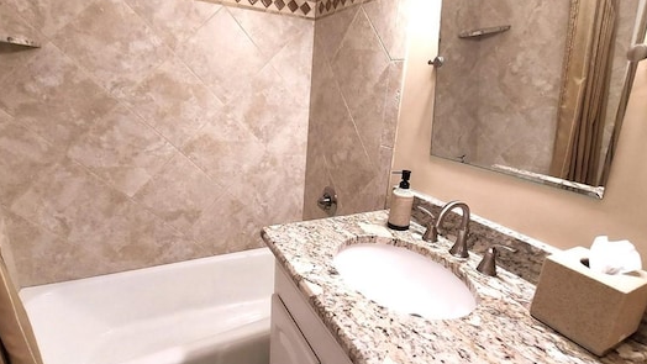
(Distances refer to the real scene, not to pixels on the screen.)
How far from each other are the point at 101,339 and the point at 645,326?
1811 mm

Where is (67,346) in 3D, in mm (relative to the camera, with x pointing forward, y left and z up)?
(1338, 1062, -681)

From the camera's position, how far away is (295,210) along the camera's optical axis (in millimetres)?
1900

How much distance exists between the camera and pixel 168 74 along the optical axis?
1.41 meters

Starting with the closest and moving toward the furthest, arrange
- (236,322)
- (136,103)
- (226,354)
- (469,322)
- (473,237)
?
(469,322) → (473,237) → (226,354) → (136,103) → (236,322)

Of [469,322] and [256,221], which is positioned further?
[256,221]

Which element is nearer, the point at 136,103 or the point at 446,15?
the point at 446,15

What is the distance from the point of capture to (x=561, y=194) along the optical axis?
0.76 meters

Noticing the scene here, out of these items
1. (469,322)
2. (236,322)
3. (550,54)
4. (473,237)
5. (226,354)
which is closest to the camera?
(469,322)

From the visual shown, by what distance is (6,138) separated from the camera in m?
1.22

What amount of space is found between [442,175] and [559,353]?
0.58 m

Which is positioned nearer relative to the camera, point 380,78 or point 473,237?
point 473,237

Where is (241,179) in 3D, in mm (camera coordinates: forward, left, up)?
(1693, 419, 11)

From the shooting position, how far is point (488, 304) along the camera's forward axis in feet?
2.23

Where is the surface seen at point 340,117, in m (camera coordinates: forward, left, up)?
(1.52, -0.07, 0.29)

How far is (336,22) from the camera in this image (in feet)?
4.94

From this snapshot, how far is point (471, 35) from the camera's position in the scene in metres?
0.95

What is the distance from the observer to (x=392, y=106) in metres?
1.25

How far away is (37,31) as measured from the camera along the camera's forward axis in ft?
3.87

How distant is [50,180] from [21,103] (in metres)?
0.31

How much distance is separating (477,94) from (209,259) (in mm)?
1414

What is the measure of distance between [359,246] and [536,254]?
42 cm

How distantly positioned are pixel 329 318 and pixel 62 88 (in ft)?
4.40
